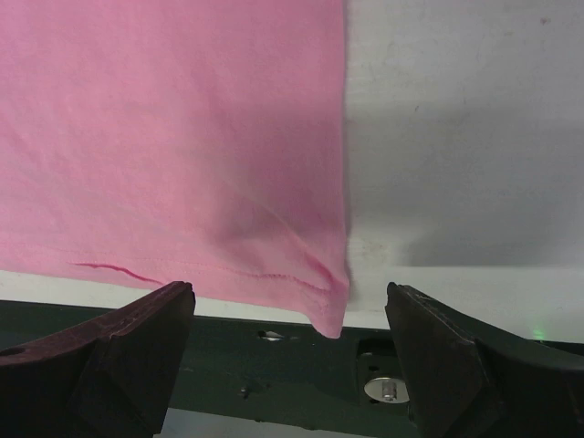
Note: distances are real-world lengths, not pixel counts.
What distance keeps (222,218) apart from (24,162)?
9.9 centimetres

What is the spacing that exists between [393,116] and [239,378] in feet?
0.73

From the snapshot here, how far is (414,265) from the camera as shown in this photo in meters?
0.16

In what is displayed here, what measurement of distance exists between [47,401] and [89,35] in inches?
4.65

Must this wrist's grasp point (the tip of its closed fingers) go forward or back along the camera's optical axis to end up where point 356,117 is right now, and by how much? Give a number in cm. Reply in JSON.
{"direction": "back", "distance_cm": 2.7}

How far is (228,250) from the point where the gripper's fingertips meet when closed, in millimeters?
38

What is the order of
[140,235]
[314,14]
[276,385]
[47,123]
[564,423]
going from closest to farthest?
[564,423] → [314,14] → [47,123] → [140,235] → [276,385]

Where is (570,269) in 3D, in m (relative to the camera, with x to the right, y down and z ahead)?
(0.116, 0.021, 0.147)

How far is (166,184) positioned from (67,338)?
3.67 inches

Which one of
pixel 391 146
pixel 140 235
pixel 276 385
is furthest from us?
pixel 276 385

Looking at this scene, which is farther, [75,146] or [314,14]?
[75,146]

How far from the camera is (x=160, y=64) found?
0.12 m

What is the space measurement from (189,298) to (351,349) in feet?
0.40

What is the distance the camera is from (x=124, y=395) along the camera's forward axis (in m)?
0.08

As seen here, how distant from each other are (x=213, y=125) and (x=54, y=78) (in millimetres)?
64

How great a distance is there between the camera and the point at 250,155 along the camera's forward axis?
13.9 cm

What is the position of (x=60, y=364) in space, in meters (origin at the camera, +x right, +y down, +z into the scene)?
(-0.036, 0.023, 0.056)

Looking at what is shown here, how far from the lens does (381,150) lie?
5.06 inches

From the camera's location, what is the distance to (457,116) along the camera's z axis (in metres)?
0.12

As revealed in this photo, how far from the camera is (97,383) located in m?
0.07

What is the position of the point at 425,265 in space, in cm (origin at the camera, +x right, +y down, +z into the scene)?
(6.0, 2.1, 16.0)

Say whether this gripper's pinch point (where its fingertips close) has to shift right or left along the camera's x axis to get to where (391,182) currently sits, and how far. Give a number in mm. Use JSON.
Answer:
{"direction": "right", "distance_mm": 41}

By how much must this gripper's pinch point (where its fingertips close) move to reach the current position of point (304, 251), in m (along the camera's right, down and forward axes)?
(0.009, -0.003, 0.016)

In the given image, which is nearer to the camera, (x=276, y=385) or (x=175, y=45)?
(x=175, y=45)

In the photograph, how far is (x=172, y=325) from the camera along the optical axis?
0.350 feet

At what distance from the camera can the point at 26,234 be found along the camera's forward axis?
0.20m

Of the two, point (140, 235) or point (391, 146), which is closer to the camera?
point (391, 146)
